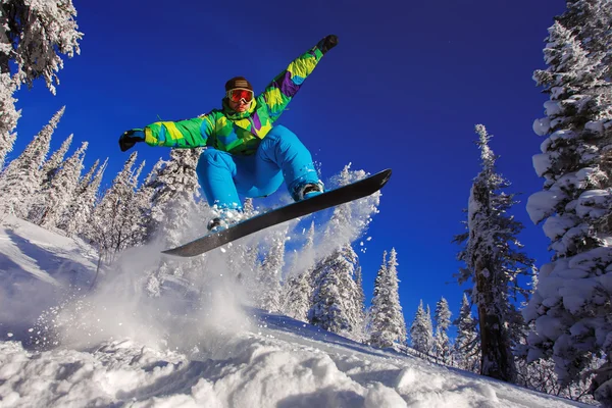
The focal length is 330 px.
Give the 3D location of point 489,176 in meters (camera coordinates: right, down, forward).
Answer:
(7.22, -1.07, 13.12)

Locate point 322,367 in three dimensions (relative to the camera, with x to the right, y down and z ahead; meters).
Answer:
(0.10, 1.01, 2.05)

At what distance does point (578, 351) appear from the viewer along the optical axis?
6.50 m

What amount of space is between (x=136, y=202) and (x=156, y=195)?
212cm

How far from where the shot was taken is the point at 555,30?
387 inches

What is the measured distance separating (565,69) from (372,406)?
11.3 m

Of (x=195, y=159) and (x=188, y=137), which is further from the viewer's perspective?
(x=195, y=159)

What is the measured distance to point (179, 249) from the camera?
488 cm

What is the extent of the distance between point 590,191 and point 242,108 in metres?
7.67

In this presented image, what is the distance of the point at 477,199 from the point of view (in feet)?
41.4

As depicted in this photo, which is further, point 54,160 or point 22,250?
point 54,160

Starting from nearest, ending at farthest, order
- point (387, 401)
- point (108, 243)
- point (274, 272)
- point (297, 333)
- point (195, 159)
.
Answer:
point (387, 401) < point (297, 333) < point (108, 243) < point (195, 159) < point (274, 272)

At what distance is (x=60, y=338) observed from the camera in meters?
5.23

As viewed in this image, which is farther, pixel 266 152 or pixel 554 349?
pixel 554 349

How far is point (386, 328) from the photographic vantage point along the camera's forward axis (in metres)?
26.4

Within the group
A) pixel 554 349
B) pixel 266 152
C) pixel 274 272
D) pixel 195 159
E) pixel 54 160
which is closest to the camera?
pixel 266 152

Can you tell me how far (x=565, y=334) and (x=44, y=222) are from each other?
177 feet

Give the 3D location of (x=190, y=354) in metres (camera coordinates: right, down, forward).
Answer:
(-1.59, 2.07, 4.57)

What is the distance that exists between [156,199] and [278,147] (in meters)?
16.3

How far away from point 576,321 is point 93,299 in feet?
32.7

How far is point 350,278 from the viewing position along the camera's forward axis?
925 inches

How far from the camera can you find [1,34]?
6.47 metres

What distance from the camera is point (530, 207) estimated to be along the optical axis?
28.3 ft
